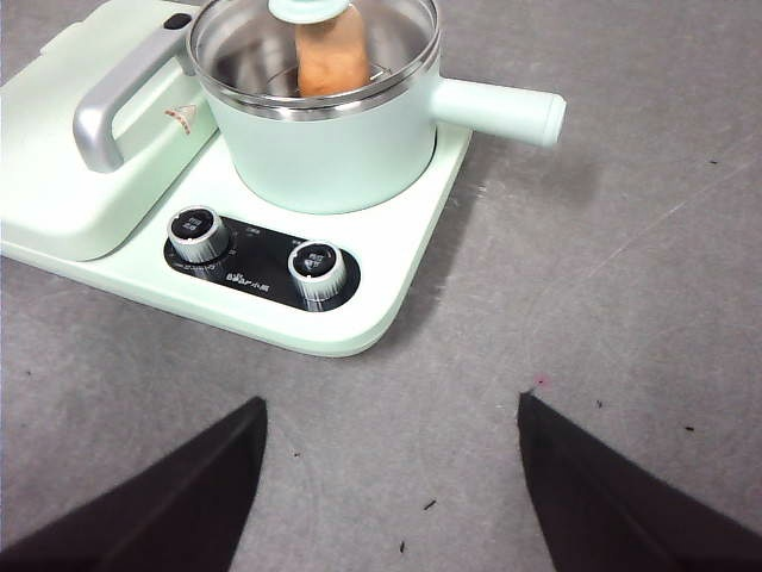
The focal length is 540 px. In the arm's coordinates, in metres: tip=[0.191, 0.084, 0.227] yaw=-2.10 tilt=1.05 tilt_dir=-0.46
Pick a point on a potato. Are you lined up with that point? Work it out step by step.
Potato: at (330, 54)
Where the gripper would land if lowered straight down: below the image
Offset right in the image ≈ -0.047 m
Offset up in the image ≈ 0.268 m
Image right, in the arm's axes = (cos(yaw), sin(yaw)) = (cos(-2.10), sin(-2.10)) = (-0.505, -0.863)
Image up, in the arm's axes = (-sin(yaw), cos(yaw)) = (0.863, -0.505)
Move = offset right * image right + offset up * image up = -0.047 * (-0.505, -0.863) + 0.268 * (0.863, -0.505) = (0.255, -0.095) m
Target = tip + move = (0.191, 0.084) + (0.255, -0.095) = (0.446, -0.011) m
Distance to move = sqrt(0.255^2 + (-0.095)^2) = 0.272 m
Lined up (within 0.02 m)? 0.272 >= 0.02, so no
